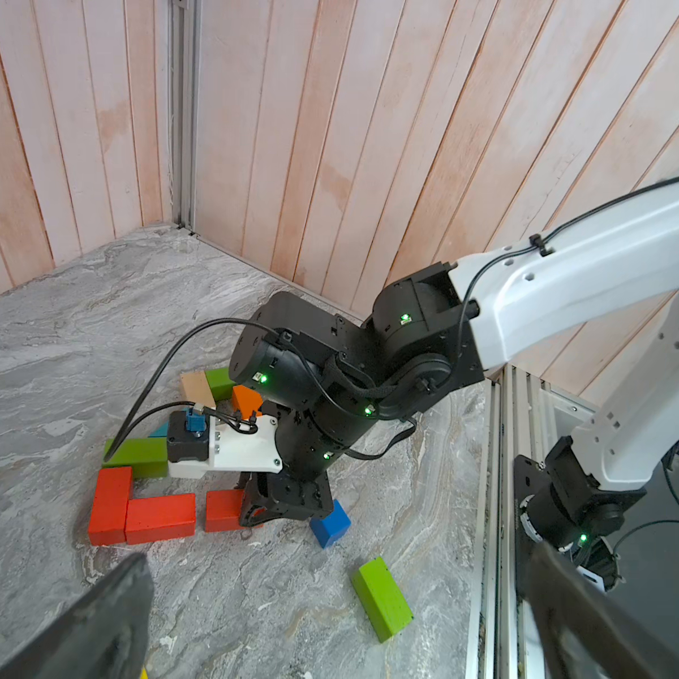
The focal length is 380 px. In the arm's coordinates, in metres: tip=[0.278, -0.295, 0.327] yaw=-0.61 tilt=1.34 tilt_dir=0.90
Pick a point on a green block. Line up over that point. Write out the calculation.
Green block: at (389, 611)
Going straight down, the gripper lands: below the picture
Error right in the picture ≈ 0.119 m
Error up in the picture ≈ 0.081 m
Picture right, in the arm's axes = (cos(yaw), sin(yaw)) = (cos(-0.61), sin(-0.61)) = (0.820, -0.573)
Picture up, in the arm's axes = (-sin(yaw), cos(yaw)) = (0.573, 0.820)
Move = error right · picture right + error up · picture up = 0.119 · (0.820, -0.573) + 0.081 · (0.573, 0.820) = (0.144, -0.002) m
Target = tip + move = (0.278, -0.295) + (0.144, -0.002) = (0.422, -0.297) m
Length of the move = √(0.144² + (-0.002)²) = 0.144 m
Lined up already (within 0.02 m)? 0.144 ≥ 0.02, so no
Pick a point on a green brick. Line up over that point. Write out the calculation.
Green brick: at (219, 380)
Going straight down, the gripper lands: below the picture
Error right in the picture ≈ -0.091 m
Error up in the picture ≈ 0.305 m
Picture right, in the arm's axes = (cos(yaw), sin(yaw)) = (cos(-0.61), sin(-0.61)) = (0.820, -0.573)
Picture up, in the arm's axes = (-sin(yaw), cos(yaw)) = (0.573, 0.820)
Move = error right · picture right + error up · picture up = -0.091 · (0.820, -0.573) + 0.305 · (0.573, 0.820) = (0.100, 0.302) m
Target = tip + move = (0.278, -0.295) + (0.100, 0.302) = (0.378, 0.007) m
Length of the move = √(0.100² + 0.302²) = 0.318 m
Lined up already (within 0.02 m)? 0.318 ≥ 0.02, so no
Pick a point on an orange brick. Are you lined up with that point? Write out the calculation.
Orange brick: at (113, 479)
Going straight down, the gripper lands: below the picture
Error right in the picture ≈ -0.159 m
Error up in the picture ≈ 0.163 m
Picture right, in the arm's axes = (cos(yaw), sin(yaw)) = (cos(-0.61), sin(-0.61)) = (0.820, -0.573)
Picture up, in the arm's axes = (-sin(yaw), cos(yaw)) = (0.573, 0.820)
Move = error right · picture right + error up · picture up = -0.159 · (0.820, -0.573) + 0.163 · (0.573, 0.820) = (-0.037, 0.225) m
Target = tip + move = (0.278, -0.295) + (-0.037, 0.225) = (0.241, -0.070) m
Length of the move = √((-0.037)² + 0.225²) = 0.228 m
Lined up (within 0.02 m)? 0.228 ≥ 0.02, so no
